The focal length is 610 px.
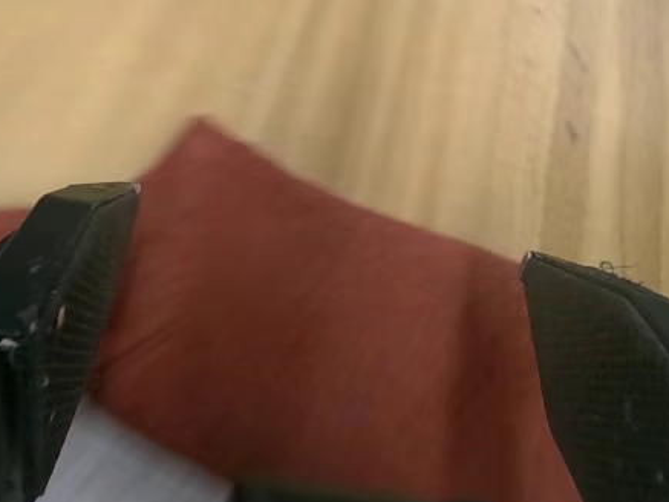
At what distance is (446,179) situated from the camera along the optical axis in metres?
0.15

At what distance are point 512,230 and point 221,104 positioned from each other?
2.96 inches

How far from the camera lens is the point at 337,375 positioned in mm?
110

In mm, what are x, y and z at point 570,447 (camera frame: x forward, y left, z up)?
(94, -35, -29)

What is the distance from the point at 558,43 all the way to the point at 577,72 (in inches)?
0.41

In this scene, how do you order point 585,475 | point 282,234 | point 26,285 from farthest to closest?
point 282,234, point 585,475, point 26,285

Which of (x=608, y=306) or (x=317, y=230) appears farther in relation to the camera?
(x=317, y=230)

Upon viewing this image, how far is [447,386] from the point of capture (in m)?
0.12

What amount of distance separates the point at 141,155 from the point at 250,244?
35 millimetres

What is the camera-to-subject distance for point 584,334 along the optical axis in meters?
0.09

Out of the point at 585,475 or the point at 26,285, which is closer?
the point at 26,285

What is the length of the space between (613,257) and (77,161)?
4.95 inches

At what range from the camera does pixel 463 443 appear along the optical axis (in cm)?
11.1

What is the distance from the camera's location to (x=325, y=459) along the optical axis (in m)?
0.10

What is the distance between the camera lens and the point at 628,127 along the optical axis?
0.533ft

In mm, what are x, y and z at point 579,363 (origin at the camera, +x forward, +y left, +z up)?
(91, -35, -16)

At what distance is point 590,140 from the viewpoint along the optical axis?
159 millimetres

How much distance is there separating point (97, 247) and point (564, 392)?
0.236 feet

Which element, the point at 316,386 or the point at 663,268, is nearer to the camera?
the point at 316,386

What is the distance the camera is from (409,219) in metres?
0.14

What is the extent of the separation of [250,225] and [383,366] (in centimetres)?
3.8

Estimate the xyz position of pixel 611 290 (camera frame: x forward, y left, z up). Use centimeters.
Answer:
(8.6, -3.8, -0.5)

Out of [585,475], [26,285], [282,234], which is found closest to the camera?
[26,285]
